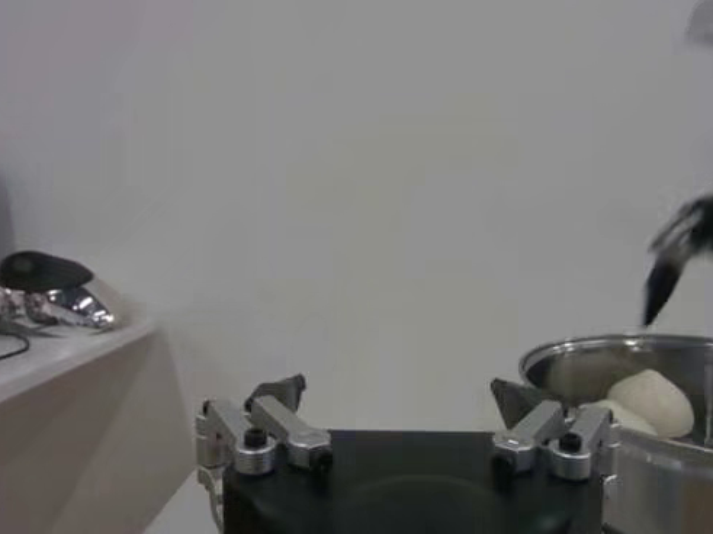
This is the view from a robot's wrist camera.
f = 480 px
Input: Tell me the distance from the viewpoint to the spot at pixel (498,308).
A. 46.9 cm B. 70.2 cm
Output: B
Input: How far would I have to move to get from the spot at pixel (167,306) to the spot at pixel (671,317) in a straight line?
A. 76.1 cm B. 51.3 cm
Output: A
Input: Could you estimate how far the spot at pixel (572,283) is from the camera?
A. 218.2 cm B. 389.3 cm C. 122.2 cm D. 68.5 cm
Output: D
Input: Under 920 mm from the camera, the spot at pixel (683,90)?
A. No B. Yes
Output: B
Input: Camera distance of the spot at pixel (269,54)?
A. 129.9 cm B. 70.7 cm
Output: B
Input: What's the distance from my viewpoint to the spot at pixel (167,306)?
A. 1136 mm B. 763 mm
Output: B
